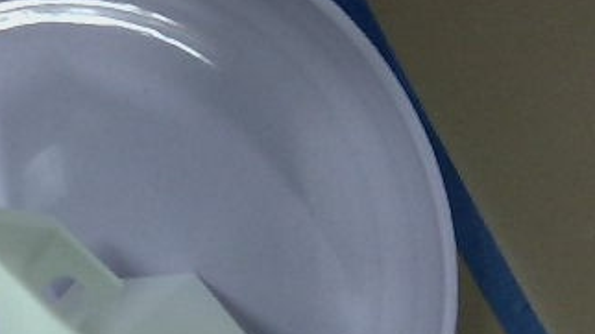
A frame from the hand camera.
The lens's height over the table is 23.1 cm.
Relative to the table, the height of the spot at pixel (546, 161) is 0.0 cm.
